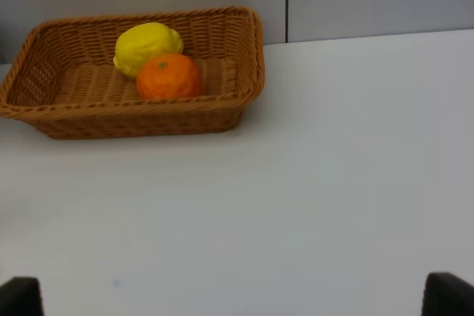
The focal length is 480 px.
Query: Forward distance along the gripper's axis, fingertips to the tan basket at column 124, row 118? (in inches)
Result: 16.5 inches
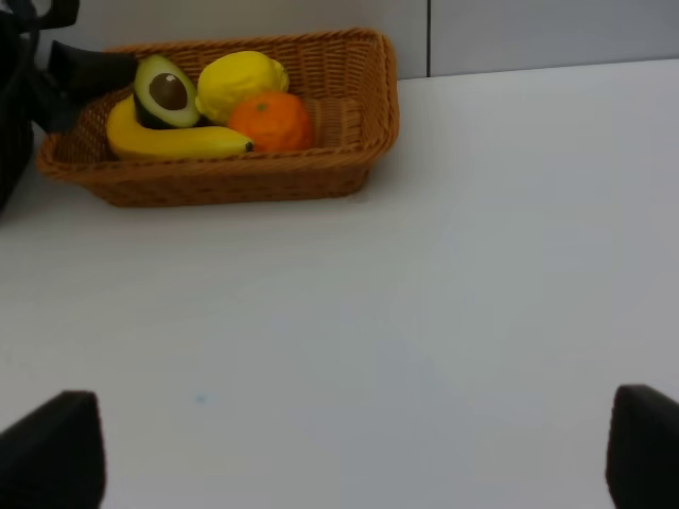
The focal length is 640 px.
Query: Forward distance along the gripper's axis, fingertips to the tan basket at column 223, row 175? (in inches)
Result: 15.5 inches
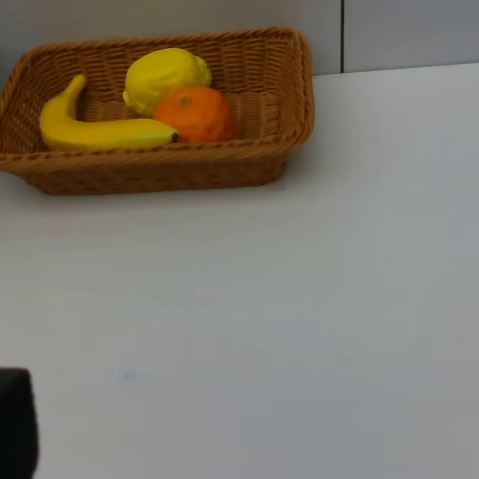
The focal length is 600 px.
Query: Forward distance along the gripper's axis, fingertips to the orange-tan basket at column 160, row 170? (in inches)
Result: 16.3 inches
